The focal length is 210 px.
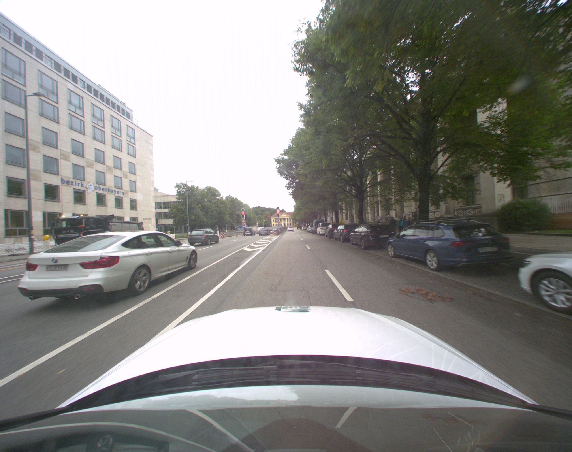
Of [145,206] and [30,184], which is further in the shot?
[145,206]

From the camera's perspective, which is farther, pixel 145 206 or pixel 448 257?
pixel 145 206

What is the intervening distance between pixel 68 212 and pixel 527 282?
123 ft

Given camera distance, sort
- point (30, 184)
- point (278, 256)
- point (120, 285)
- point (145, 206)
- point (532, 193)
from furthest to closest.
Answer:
point (145, 206) → point (30, 184) → point (532, 193) → point (278, 256) → point (120, 285)

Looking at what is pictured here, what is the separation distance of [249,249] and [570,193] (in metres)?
23.2

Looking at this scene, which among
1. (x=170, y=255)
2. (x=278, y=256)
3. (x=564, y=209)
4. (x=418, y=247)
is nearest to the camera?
(x=170, y=255)

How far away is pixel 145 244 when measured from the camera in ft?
18.1

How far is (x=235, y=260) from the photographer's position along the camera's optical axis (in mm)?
9909

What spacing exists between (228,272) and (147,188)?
41.2 metres

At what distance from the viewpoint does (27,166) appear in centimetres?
2153

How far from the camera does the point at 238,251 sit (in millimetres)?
13664

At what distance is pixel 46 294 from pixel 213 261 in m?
6.59

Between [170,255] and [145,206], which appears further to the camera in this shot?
[145,206]

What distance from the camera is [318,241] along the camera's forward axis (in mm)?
21221

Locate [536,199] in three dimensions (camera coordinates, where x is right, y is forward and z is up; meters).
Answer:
(19.89, 17.29, 1.98)

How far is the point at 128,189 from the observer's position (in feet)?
114

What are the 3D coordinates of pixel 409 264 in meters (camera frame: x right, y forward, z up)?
(4.38, 7.83, -1.42)

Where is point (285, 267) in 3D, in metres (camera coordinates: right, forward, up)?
(-0.16, 7.89, -1.56)

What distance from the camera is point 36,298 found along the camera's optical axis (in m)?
3.24

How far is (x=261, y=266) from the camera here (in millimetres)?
8184

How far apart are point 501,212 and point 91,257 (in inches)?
851

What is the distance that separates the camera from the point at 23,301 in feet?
10.5

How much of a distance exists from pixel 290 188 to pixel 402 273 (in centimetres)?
1536
